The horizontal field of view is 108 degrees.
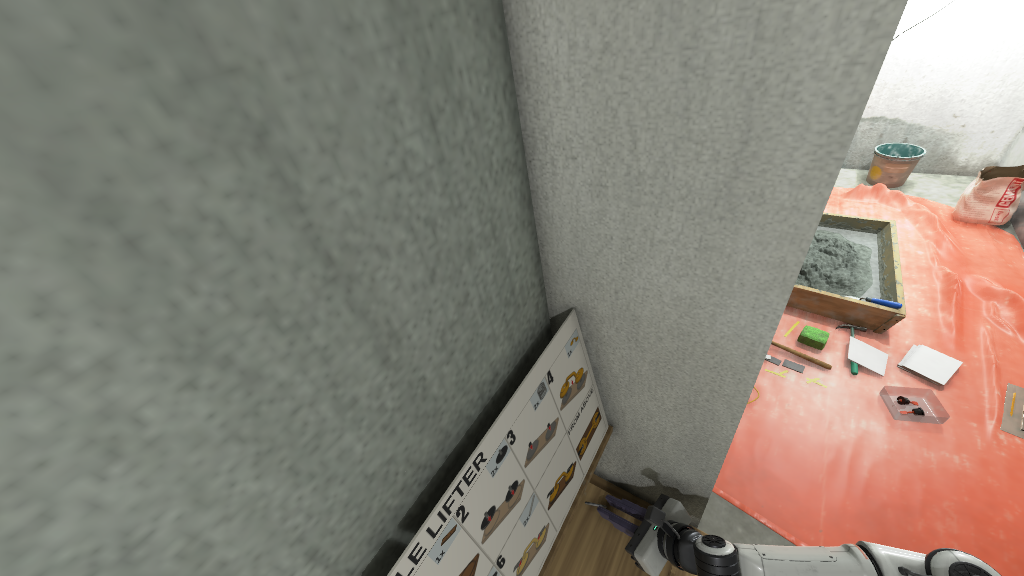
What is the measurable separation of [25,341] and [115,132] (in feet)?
0.335

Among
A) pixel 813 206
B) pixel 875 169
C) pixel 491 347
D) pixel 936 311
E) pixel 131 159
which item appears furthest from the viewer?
pixel 875 169

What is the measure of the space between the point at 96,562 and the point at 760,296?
1.813 ft

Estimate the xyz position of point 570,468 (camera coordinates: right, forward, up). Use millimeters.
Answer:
(96, 615, -296)

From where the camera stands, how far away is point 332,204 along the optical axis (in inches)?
10.64

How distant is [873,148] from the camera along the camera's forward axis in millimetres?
3127

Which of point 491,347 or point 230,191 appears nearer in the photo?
point 230,191

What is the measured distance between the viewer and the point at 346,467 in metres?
0.341

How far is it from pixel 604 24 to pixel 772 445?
195.5 centimetres

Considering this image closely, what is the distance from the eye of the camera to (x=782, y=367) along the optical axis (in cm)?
194.8

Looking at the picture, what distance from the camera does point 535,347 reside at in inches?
24.22

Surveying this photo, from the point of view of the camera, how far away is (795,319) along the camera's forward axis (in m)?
2.164

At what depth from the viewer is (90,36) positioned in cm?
16.2

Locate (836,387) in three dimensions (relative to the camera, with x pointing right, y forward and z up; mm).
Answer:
(1575, 1818, -483)

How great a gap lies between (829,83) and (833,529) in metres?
1.830

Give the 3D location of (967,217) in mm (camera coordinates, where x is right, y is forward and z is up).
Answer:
(3043, 2503, 471)

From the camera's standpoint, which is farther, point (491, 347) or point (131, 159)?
point (491, 347)

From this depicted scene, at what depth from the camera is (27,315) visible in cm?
16.6

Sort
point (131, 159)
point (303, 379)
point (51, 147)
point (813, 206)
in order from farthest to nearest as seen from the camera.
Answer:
point (813, 206), point (303, 379), point (131, 159), point (51, 147)

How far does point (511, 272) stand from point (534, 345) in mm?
165

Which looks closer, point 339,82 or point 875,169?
point 339,82

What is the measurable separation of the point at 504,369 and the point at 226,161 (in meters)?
0.412

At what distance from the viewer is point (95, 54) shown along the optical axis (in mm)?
164
